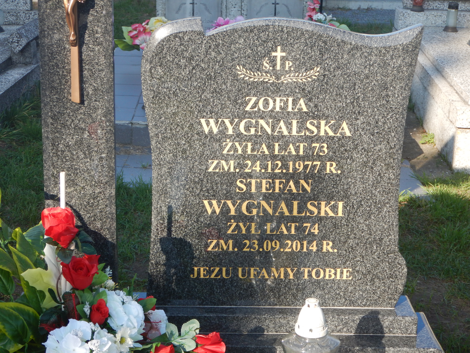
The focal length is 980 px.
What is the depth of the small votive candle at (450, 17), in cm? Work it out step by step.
Endpoints: (451, 1), (450, 32)
True span ≈ 20.3 cm
Span in pixels = √((451 - 450)² + (32 - 1)²) = 31 px
Distance = focal length × true span / span in pixels = 980 × 20.3 / 31 = 641.7 cm
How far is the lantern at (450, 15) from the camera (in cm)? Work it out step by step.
Endpoints: (451, 1), (450, 32)
True span ≈ 20.3 cm
Span in pixels = √((451 - 450)² + (32 - 1)²) = 31 px
Distance = focal length × true span / span in pixels = 980 × 20.3 / 31 = 641.7 cm
